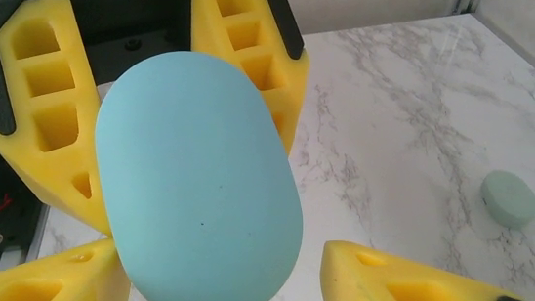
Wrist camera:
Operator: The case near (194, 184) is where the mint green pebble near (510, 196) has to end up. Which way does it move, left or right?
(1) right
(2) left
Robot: 2
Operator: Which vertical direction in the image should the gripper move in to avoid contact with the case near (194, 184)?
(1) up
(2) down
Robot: 2
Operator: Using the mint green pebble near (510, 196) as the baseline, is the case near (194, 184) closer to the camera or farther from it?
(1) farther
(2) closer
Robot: 2
